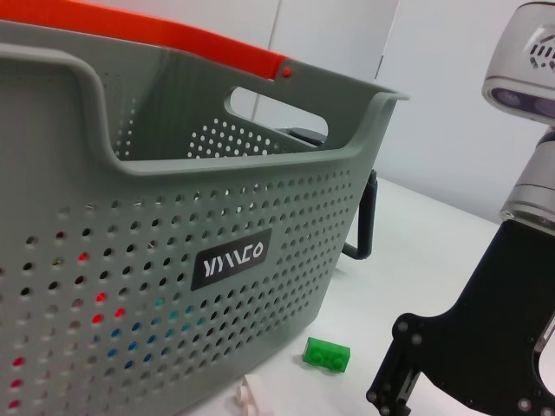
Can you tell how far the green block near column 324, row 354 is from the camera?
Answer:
about 37.8 cm
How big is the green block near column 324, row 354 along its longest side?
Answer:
about 3.1 cm
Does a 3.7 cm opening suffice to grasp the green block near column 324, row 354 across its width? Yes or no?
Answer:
yes
